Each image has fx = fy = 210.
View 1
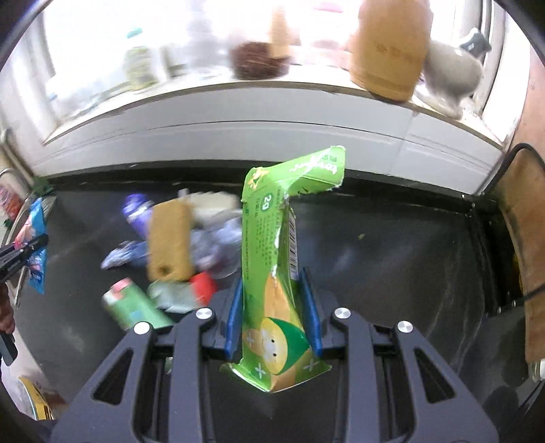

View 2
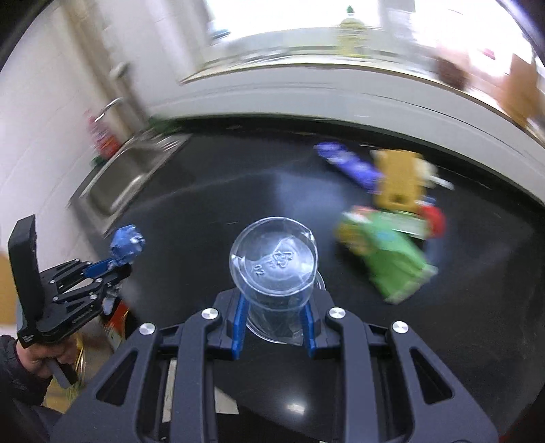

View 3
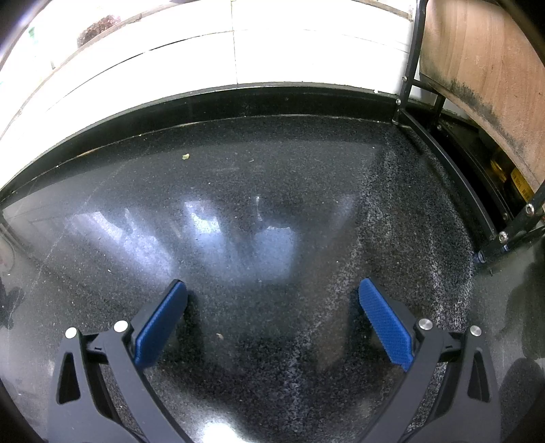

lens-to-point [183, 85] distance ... 19.5cm
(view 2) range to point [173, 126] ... 65.6cm
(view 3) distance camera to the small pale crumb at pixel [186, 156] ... 18.8cm
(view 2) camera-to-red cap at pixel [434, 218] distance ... 22.7cm
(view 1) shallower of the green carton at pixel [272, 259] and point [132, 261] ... the green carton at pixel [272, 259]
